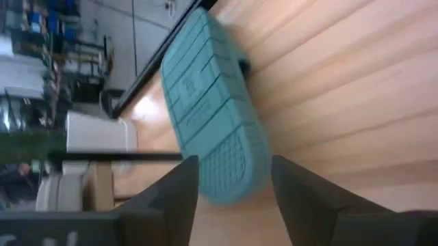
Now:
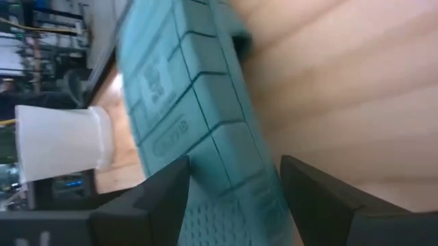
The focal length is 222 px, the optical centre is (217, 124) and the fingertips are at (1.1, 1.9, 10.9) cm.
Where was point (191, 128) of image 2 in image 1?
[212, 107]
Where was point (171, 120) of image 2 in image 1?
[199, 105]
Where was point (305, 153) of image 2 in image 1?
[286, 130]
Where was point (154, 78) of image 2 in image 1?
[190, 83]
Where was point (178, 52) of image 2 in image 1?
[208, 66]
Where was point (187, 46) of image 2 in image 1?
[213, 62]
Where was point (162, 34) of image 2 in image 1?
[197, 58]
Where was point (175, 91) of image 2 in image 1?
[204, 88]
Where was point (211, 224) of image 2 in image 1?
[222, 159]
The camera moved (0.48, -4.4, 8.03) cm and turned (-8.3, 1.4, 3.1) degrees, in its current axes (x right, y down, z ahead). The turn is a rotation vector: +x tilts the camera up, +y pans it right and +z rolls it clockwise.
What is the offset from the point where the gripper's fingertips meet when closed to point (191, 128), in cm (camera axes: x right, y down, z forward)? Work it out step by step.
Match in image 1: (212, 107)
Lens distortion: small
Without the rotation = (212, 107) rotated by (8.3, -1.4, -3.1) degrees = (205, 74)
Disparity in y = 74 − 128 = -54 px
Pixels from centre = 74 − 124 = -50 px
Depth = (focal length × move down − pixels from centre × move ahead) ÷ disparity = (222 × (-4.4) − (-50) × 8.03) ÷ (-54) = (-976.8 − (-401.5)) ÷ (-54) = -575.3 ÷ (-54) = 10.7 cm
Right of the camera = (x − centre x) × depth ÷ focal length = (191 − 217) × 10.7 ÷ 222 = -1.3 cm
Down from the camera = (y − centre y) × depth ÷ focal length = (128 − 124) × 10.7 ÷ 222 = 0.2 cm
From the fingertips = (right, down, depth) − fingertips = (-1.3, 0.2, 10.7) − (1.1, 1.9, 10.9) = (-2.4, -1.7, -0.2) cm
Between the fingers? maybe
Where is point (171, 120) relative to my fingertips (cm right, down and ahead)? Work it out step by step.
Match in image 1: (199, 105)
Lens distortion: small
Without the rotation = (199, 105) rotated by (8.3, -1.4, -3.1) degrees = (191, 73)
Disparity in y = 73 − 120 = -47 px
Pixels from centre = 73 − 124 = -51 px
Depth = (focal length × move down − pixels from centre × move ahead) ÷ disparity = (222 × (-4.4) − (-51) × 8.03) ÷ (-47) = (-976.8 − (-409.53)) ÷ (-47) = -567.27 ÷ (-47) = 12.1 cm
Right of the camera = (x − centre x) × depth ÷ focal length = (171 − 217) × 12.1 ÷ 222 = -2.5 cm
Down from the camera = (y − centre y) × depth ÷ focal length = (120 − 124) × 12.1 ÷ 222 = -0.2 cm
From the fingertips = (right, down, depth) − fingertips = (-2.5, -0.2, 12.1) − (1.1, 1.9, 10.9) = (-3.6, -2.1, 1.2) cm
Between the fingers? no
